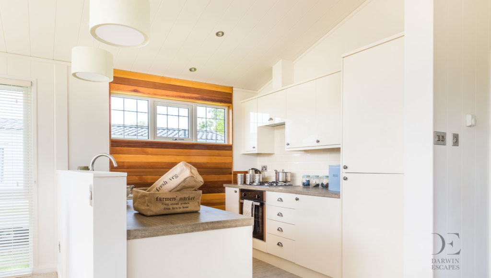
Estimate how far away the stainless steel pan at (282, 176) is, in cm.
424.6
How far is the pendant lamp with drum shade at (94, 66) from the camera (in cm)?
220.5
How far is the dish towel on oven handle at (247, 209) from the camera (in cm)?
405.9
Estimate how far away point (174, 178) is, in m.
1.66
